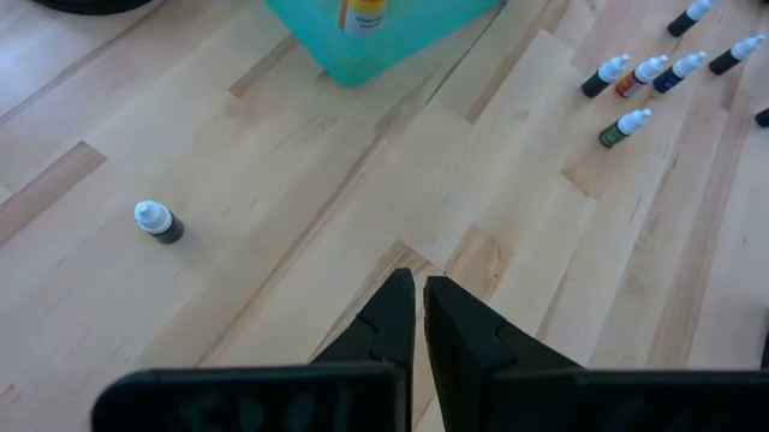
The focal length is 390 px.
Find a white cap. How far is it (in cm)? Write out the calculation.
Position in the image: (153, 216)
Opposite edges: (145, 230), (159, 202)
Size in the image = √((159 - 145)² + (230 - 202)²) = 31 px
Real size ≈ 1.9 cm
Depth = focal length × real size / size in the image = 390 × 1.9 / 31 = 23.9 cm
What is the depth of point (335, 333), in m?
0.266
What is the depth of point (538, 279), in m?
0.310
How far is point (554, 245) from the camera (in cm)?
32.3
